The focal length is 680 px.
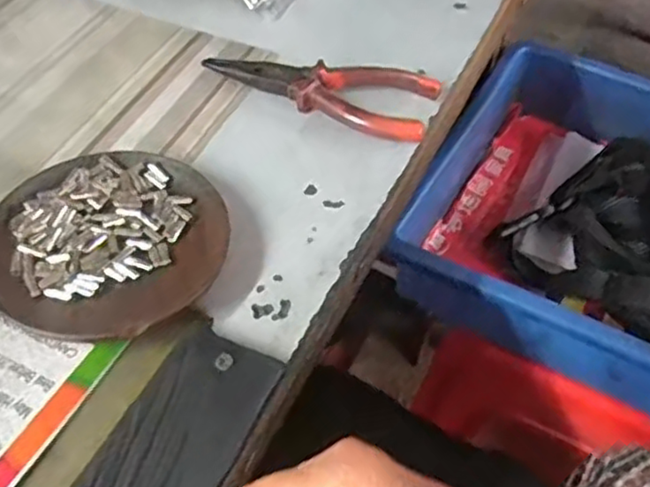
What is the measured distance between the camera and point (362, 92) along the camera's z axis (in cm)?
42.6

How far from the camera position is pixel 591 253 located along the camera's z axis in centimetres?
52.8

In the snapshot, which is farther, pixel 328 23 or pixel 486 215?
pixel 486 215

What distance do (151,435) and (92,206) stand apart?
0.434 ft

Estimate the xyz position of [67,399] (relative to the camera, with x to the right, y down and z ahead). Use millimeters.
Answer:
(-109, 66, 291)

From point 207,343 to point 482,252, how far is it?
12.99 inches

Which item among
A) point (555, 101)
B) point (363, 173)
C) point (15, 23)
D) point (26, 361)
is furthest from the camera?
point (555, 101)

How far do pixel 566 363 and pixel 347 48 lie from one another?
273 millimetres

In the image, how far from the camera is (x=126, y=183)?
360 millimetres

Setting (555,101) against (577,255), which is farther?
(555,101)

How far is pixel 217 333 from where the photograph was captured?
1.041 ft

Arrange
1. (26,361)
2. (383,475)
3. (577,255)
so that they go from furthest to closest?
1. (577,255)
2. (26,361)
3. (383,475)

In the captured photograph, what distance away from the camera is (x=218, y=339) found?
1.008 ft

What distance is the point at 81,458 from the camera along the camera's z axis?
28.1 centimetres

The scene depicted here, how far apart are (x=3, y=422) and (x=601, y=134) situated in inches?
22.32

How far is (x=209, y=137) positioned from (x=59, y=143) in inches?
3.32

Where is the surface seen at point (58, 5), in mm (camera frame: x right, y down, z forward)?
(-188, -168, 483)

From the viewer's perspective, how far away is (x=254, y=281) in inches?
13.30

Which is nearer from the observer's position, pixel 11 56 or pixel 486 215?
pixel 11 56

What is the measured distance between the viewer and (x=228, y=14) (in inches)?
19.13

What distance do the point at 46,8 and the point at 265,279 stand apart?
284 millimetres

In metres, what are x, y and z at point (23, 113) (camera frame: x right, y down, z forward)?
(-0.178, -0.077, 0.406)

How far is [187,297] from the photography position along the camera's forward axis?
12.32 inches
